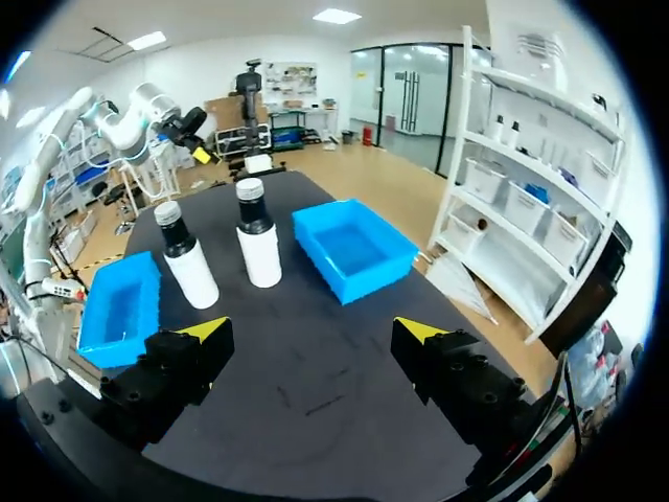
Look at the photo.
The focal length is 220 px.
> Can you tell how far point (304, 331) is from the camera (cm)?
33.4
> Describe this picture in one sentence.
A robot gripper's view of a dark table holding two bottles and two blue bins, with a robot arm on the left and white shelves on the right of a bright workshop.
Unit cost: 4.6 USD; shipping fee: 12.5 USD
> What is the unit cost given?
The unit cost is 4.6 USD.
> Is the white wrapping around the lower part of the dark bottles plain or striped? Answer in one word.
Plain
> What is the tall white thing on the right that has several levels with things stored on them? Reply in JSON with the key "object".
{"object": "shelving unit"}
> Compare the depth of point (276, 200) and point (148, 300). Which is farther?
point (276, 200)
